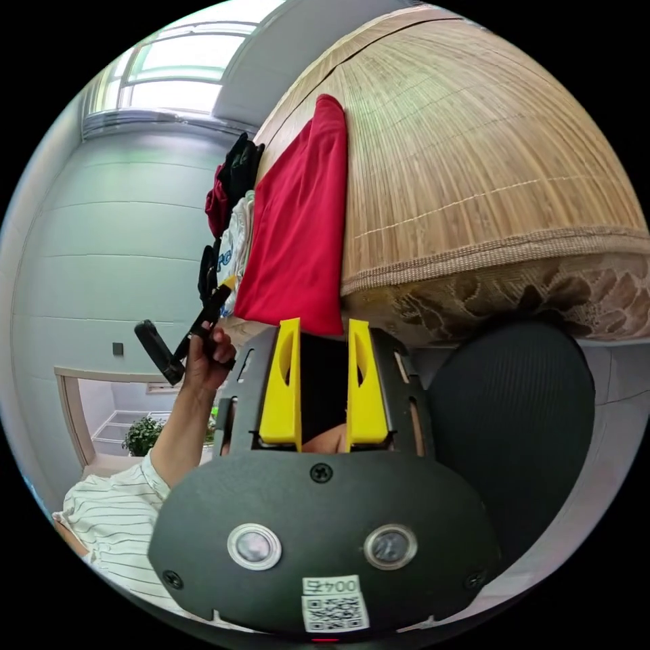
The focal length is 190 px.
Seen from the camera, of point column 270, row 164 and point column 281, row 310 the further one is point column 270, row 164.
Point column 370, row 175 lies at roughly 5.8 inches from the camera.
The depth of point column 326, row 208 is 7.5 inches.
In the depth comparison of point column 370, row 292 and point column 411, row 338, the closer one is point column 370, row 292.
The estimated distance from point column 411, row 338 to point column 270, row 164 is 26.6 inches.
